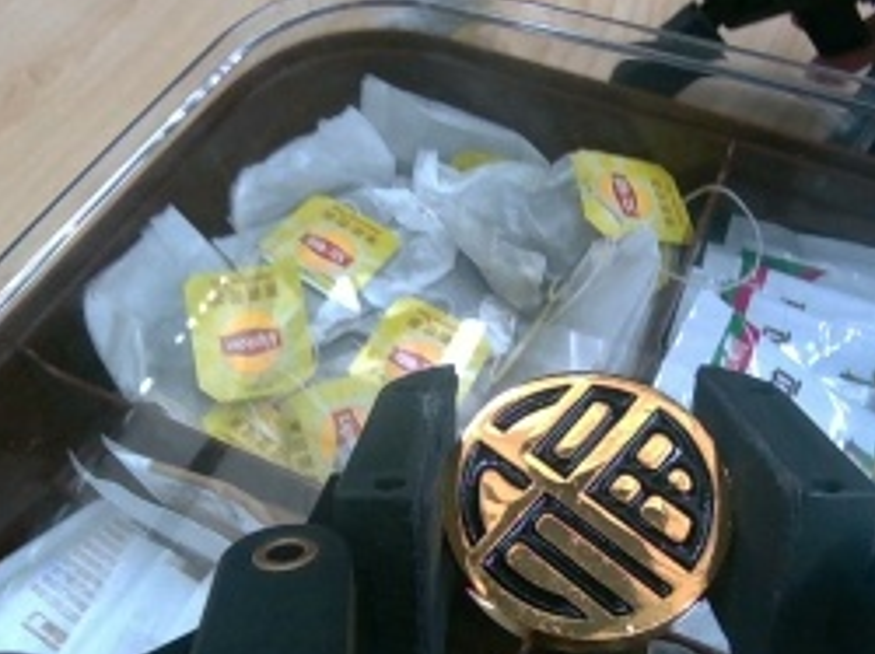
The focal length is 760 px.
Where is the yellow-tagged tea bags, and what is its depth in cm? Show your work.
Location: (288, 330)
Opposite edges: (237, 269), (260, 397)
Size in pixels = √((260 - 237)² + (397 - 269)²) = 130 px
True size ≈ 3.3 cm
Depth = focal length × true size / size in pixels = 760 × 3.3 / 130 = 19.3 cm
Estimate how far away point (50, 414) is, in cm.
16.9
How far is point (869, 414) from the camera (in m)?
0.161
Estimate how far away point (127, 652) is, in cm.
15.8
